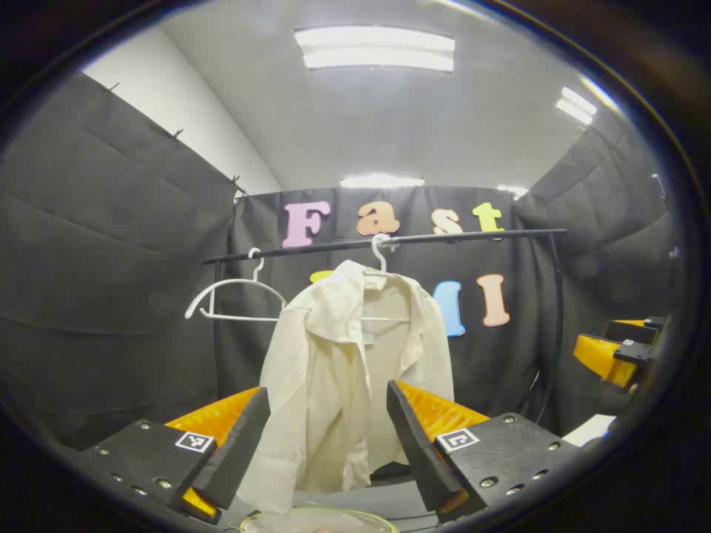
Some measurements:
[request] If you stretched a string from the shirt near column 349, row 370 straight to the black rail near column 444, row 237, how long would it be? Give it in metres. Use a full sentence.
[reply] The distance of the shirt near column 349, row 370 from the black rail near column 444, row 237 is about 0.37 metres.
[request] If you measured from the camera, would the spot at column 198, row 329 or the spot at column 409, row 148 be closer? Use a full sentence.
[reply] Of the spot at column 198, row 329 and the spot at column 409, row 148, the camera is closer to the spot at column 198, row 329.
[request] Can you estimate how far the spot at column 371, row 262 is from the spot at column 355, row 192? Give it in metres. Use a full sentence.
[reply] The direct distance between the spot at column 355, row 192 and the spot at column 371, row 262 works out to 0.55 metres.
